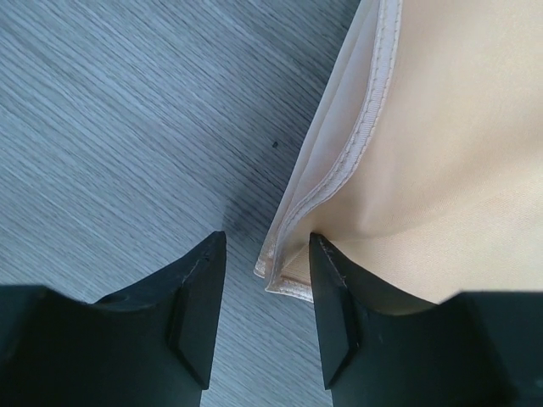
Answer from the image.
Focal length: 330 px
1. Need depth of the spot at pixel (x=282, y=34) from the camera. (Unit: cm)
13.0
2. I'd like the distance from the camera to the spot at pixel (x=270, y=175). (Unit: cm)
14.7
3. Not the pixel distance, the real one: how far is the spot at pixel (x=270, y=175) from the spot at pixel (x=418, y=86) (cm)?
6.8
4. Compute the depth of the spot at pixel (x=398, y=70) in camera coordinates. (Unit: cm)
12.3
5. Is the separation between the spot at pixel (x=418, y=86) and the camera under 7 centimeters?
no
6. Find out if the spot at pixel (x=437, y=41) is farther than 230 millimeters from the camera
no
